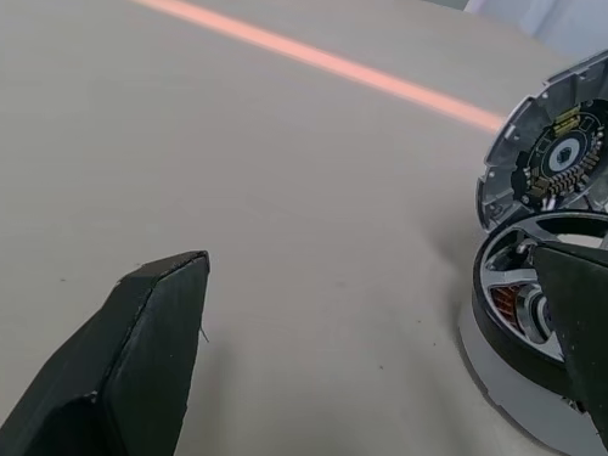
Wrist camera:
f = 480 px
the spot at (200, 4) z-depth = 0.40 m.
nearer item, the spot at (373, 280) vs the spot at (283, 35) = The spot at (373, 280).
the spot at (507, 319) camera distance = 0.17 m.
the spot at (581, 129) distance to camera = 0.18 m.
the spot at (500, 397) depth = 0.16 m.
